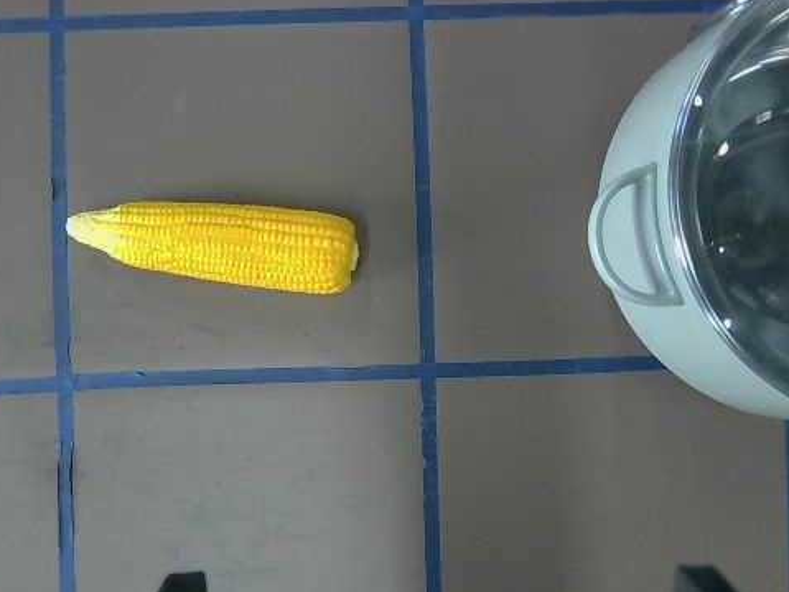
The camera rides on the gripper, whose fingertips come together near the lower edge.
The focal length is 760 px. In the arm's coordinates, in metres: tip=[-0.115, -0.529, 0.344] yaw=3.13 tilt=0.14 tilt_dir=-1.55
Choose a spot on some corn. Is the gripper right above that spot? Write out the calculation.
Corn: at (298, 251)
Where the gripper would land: (397, 415)
Gap right in the image ≈ -0.059 m
Gap up in the image ≈ 0.103 m
Image right, in the arm's axes = (cos(yaw), sin(yaw)) = (cos(3.13), sin(3.13)) = (-1.000, 0.012)
Image up, in the arm's axes = (-sin(yaw), cos(yaw)) = (-0.012, -1.000)
Move = gap right × image right + gap up × image up = -0.059 × (-1.000, 0.012) + 0.103 × (-0.012, -1.000) = (0.058, -0.104) m
New position = tip + move = (-0.115, -0.529) + (0.058, -0.104) = (-0.057, -0.633) m
Length of the move = √(0.058² + (-0.104)²) = 0.119 m
Lined up (within 0.02 m)? 0.119 ≥ 0.02, so no
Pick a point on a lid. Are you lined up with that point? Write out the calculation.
Lid: at (786, 136)
Where the gripper would land: (397, 415)
Gap right in the image ≈ 0.234 m
Gap up in the image ≈ 0.171 m
Image right, in the arm's axes = (cos(yaw), sin(yaw)) = (cos(3.13), sin(3.13)) = (-1.000, 0.012)
Image up, in the arm's axes = (-sin(yaw), cos(yaw)) = (-0.012, -1.000)
Move = gap right × image right + gap up × image up = 0.234 × (-1.000, 0.012) + 0.171 × (-0.012, -1.000) = (-0.236, -0.168) m
New position = tip + move = (-0.115, -0.529) + (-0.236, -0.168) = (-0.351, -0.697) m
Length of the move = √((-0.236)² + (-0.168)²) = 0.290 m
Lined up (within 0.02 m)? 0.290 ≥ 0.02, so no
